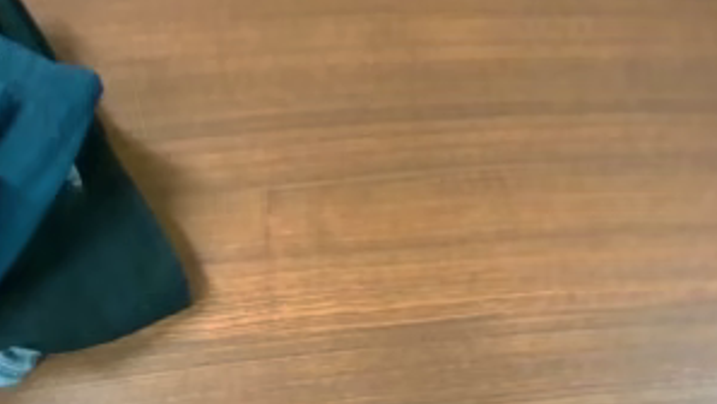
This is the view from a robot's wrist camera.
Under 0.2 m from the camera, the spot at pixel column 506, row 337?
no
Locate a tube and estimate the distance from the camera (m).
I can't tell, because I don't see any tube.
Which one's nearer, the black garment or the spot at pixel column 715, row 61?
the black garment
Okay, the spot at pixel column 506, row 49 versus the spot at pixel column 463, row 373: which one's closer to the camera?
the spot at pixel column 463, row 373
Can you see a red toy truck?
no
